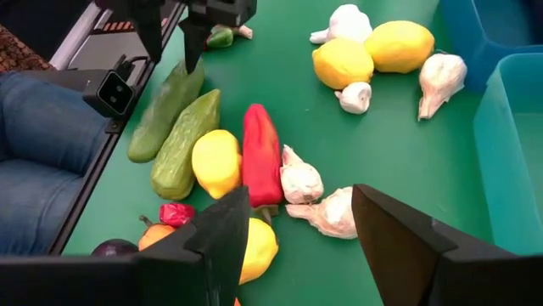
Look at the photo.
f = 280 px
1. the spot where the red pepper @ (260, 160) is: what camera-relative move (left/right, up/down, forward/back) gets the lemon @ (342, 59) there? Report lengths in centimetres. Round it.
Left: 8 cm; down: 10 cm; back: 3 cm
2. If the robot picked up the lemon, would it need to carry it left or right to reach the translucent teal bin @ (507, 122)?
Right
3. To reach the cucumber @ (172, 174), which way would the lemon need to slide across the image, right or left?
Left
4. Considering only width, is the lemon too wide to pass between fingers opened to 13 cm?
No
5. width of the red pepper more than 2 cm?
Yes
